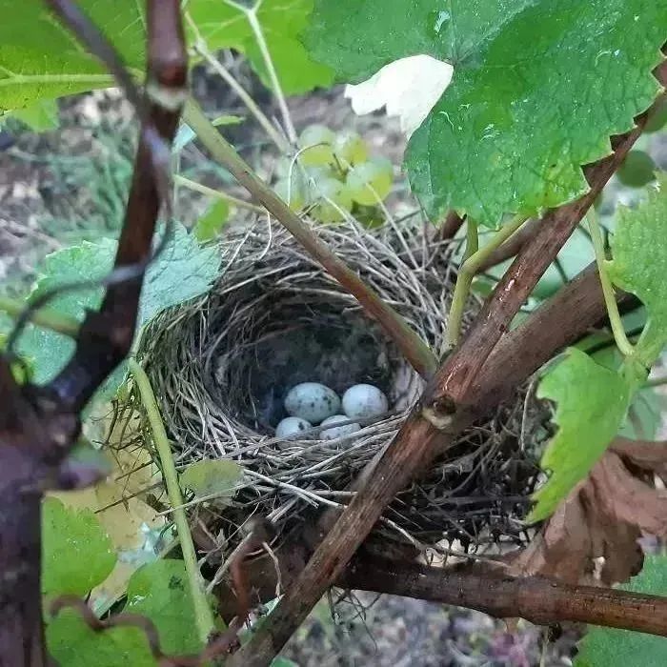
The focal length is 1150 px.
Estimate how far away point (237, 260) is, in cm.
41.7
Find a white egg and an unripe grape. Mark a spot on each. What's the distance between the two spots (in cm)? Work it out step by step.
White egg: at (312, 402), depth ≈ 43.7 cm
Unripe grape: at (371, 181), depth ≈ 41.0 cm
Offset across the image ≈ 8.3 cm
Depth offset = 43.7 - 41.0 = 2.7 cm
Total distance = sqrt(offset across the image^2 + depth offset^2) = sqrt(8.3^2 + 2.7^2) = 8.7 cm
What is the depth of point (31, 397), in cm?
20.2
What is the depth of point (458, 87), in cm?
28.1
